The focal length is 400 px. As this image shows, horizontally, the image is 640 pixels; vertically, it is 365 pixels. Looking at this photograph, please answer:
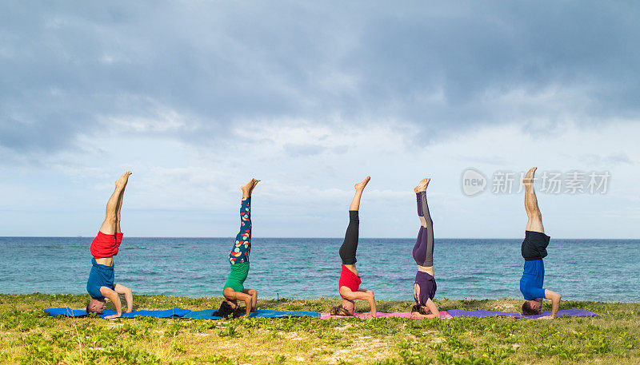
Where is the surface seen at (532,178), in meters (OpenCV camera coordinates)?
(5.48, -0.10, 10.45)

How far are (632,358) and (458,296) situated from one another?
54.8 feet

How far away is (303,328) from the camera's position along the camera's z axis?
26.8 feet

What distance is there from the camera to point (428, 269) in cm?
1015

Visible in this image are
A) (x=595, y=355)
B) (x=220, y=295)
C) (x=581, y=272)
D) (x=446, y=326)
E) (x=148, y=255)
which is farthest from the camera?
(x=148, y=255)

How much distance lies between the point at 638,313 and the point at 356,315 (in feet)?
22.2

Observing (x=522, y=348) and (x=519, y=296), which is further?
(x=519, y=296)

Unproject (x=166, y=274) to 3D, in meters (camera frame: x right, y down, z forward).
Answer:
(-12.80, 7.64, 33.62)

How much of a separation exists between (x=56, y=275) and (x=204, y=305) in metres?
26.8

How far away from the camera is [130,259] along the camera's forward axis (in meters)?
48.7

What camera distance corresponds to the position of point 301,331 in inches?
317

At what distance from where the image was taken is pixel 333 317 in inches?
369

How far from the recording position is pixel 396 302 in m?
12.5

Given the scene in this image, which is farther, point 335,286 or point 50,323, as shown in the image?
point 335,286

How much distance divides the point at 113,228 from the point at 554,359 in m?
9.86

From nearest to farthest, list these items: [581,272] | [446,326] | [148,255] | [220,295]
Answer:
[446,326]
[220,295]
[581,272]
[148,255]

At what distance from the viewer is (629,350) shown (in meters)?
6.48

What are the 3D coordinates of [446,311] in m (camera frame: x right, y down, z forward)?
(3.40, 3.46, 10.86)

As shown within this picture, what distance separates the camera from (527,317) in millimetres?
9766

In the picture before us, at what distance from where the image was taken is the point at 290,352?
6.61 m

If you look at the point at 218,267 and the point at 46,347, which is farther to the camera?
the point at 218,267

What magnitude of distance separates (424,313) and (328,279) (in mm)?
20879

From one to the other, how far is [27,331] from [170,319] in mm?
2703
